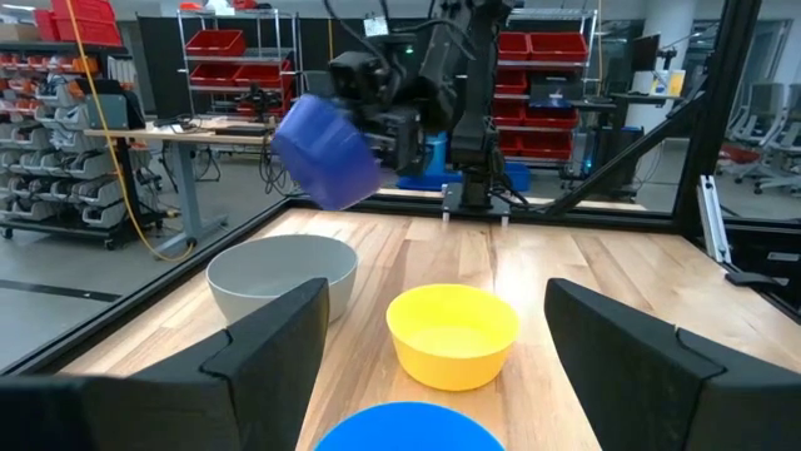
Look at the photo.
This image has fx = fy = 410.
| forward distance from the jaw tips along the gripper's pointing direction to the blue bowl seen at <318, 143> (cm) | 25 |
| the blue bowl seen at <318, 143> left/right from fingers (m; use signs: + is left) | 0.08 |
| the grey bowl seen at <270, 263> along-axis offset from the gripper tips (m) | 0.35 |
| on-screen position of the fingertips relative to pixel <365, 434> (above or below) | above |
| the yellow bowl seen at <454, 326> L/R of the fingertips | right |
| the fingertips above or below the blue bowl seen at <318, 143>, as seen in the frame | below |
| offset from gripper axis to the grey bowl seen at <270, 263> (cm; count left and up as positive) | 17, -15 |
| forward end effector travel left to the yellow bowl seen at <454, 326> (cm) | 26 |
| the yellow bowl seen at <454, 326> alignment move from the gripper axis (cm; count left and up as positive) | -4, -18 |
